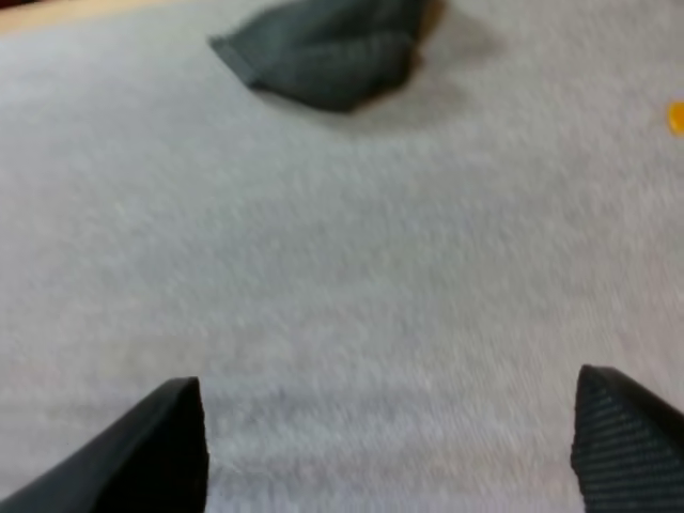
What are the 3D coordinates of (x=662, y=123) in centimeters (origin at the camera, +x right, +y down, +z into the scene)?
(16.9, -7.8, 35.7)

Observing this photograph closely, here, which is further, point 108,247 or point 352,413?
point 108,247

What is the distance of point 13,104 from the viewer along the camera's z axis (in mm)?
513

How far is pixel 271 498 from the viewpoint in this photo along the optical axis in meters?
0.281

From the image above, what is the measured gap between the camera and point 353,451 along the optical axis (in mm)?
285

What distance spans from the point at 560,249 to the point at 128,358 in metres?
0.226

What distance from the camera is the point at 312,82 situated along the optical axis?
0.414 m

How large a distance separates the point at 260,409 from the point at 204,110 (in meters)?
0.234

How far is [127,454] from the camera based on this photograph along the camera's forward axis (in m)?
0.082

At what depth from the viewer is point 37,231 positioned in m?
0.414

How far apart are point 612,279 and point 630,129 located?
0.099 meters

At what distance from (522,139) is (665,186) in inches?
3.13

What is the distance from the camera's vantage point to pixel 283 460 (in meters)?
0.290

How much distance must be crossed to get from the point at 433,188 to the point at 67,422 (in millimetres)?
225

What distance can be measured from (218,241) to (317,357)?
10.3 centimetres

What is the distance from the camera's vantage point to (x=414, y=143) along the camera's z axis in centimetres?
38.8

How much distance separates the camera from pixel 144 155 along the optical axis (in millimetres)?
437

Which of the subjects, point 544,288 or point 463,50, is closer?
point 544,288

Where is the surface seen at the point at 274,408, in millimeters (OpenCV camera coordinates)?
(-35, 67, 305)

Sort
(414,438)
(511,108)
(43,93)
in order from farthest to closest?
(43,93)
(511,108)
(414,438)

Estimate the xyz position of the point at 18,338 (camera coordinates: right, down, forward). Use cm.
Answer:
(-18.3, 4.0, 36.3)

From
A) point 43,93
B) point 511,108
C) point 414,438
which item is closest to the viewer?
point 414,438
